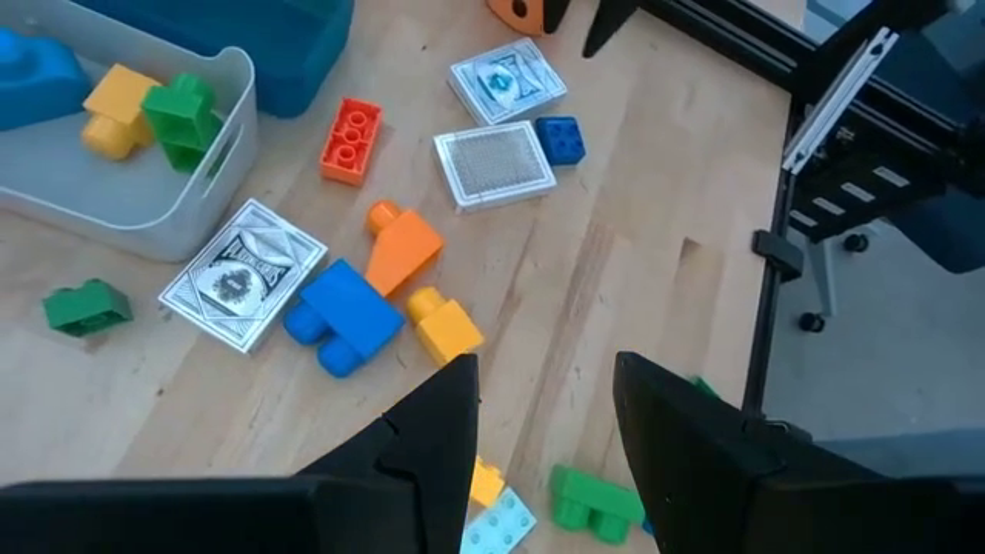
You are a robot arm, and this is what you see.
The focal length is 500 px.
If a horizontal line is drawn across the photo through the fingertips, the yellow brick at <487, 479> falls below it.
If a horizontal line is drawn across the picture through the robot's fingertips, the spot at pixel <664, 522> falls below it.
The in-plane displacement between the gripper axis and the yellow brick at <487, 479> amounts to 1.7 cm left and 17.8 cm down.
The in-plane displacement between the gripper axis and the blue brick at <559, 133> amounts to 4.4 cm right and 2.9 cm up.
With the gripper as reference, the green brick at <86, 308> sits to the left.
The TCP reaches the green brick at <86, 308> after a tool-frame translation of 25.3 cm left, 5.9 cm down and 17.2 cm forward.
